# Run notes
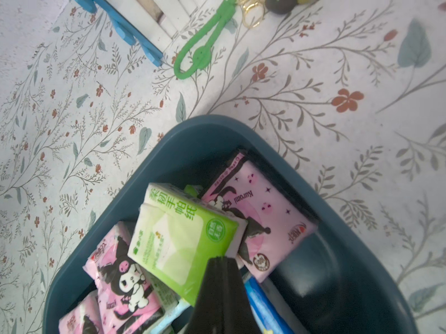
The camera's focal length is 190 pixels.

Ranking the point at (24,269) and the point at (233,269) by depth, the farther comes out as the point at (24,269).
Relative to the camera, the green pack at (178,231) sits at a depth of 11.8 centimetres.
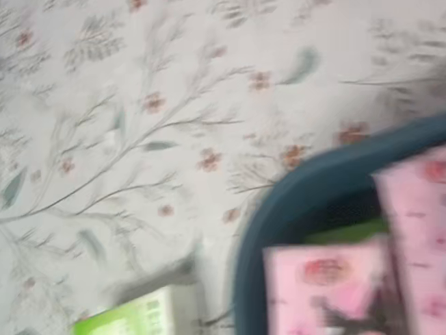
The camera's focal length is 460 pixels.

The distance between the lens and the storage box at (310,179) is 17.9 centimetres.
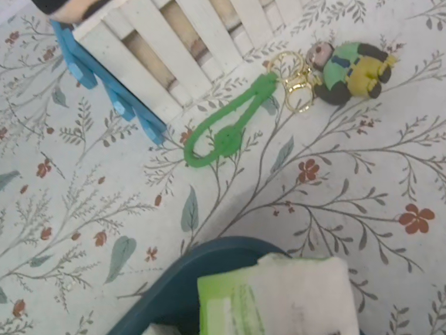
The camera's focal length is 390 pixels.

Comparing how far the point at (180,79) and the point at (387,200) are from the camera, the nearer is the point at (387,200).
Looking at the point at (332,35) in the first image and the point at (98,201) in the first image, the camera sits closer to the point at (332,35) in the first image.
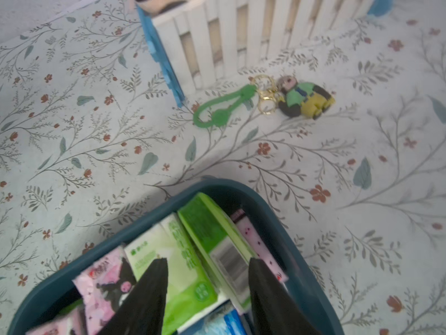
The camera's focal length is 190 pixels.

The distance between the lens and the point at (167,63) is 20.5 centimetres.
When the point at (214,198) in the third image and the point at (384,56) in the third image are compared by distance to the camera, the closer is the point at (384,56) in the third image.
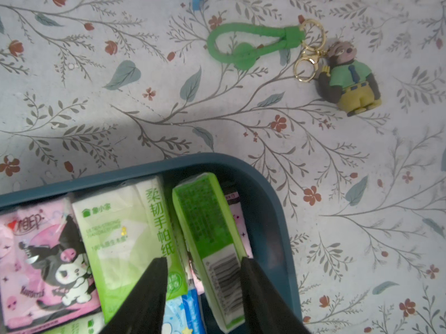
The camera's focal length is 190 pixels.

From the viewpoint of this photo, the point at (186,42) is 16.8 centimetres away.
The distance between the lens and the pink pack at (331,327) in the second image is 16.5 centimetres.
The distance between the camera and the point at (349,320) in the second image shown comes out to 16.1 centimetres.
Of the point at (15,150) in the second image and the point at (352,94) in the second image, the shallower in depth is the point at (352,94) in the second image.
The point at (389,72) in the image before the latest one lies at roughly 24.8 centimetres from the camera.
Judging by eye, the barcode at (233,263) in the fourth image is 12.8 centimetres from the camera.
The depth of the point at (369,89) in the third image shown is 24.5 centimetres.
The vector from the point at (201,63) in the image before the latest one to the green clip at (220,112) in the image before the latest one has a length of 6.0 centimetres.
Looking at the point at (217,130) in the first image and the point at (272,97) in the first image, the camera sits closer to the point at (217,130) in the first image.
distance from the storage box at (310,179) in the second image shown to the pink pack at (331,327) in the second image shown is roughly 5.1 centimetres
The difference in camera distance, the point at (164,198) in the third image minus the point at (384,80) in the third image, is 6.3 centimetres.
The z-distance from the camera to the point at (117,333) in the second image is 27.4 centimetres.
